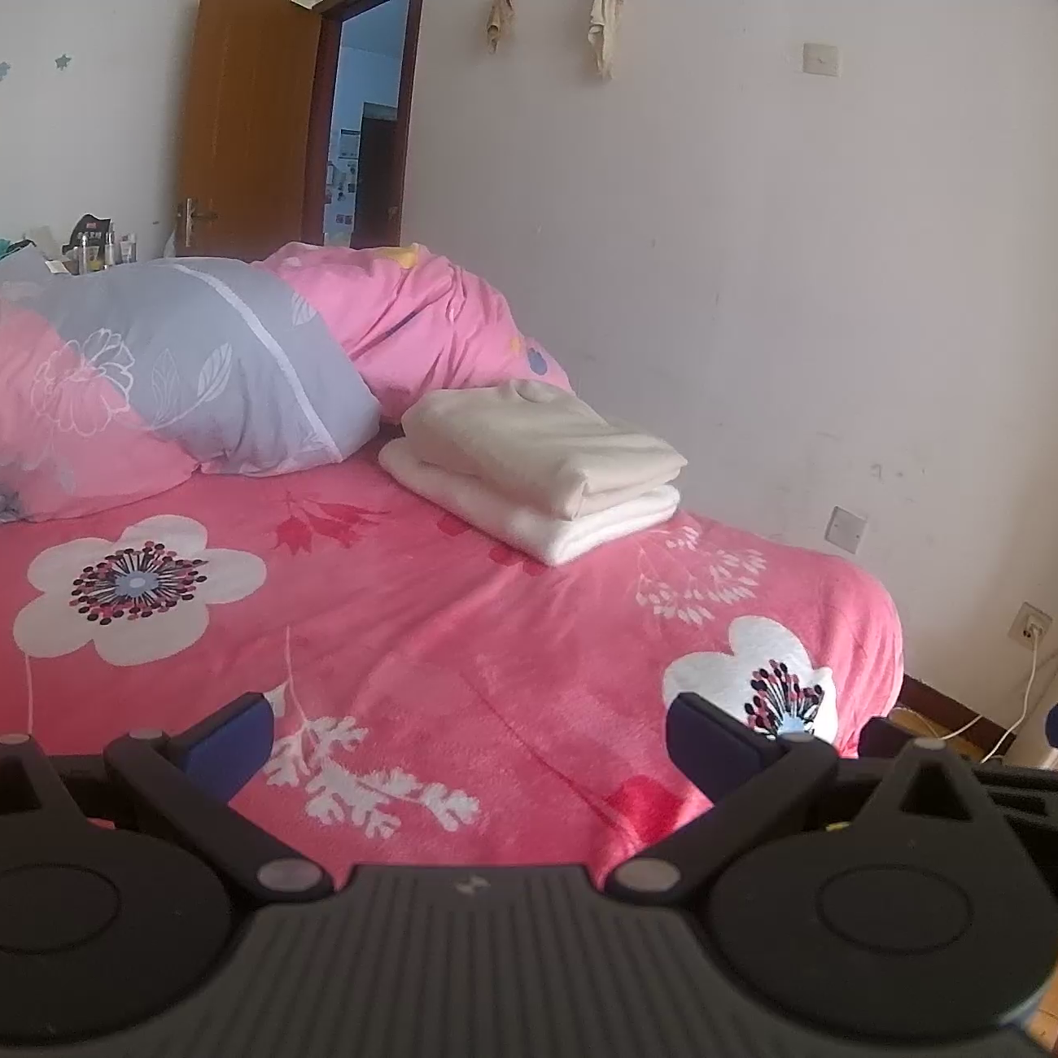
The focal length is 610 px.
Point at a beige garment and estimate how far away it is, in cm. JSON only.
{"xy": [530, 439], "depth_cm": 60.7}
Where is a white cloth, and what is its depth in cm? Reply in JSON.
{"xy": [553, 541], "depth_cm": 57.9}
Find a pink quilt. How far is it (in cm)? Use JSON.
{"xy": [466, 699], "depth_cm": 41.1}
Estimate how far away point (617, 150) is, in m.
1.33
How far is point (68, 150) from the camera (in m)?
1.63
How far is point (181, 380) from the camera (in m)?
0.56
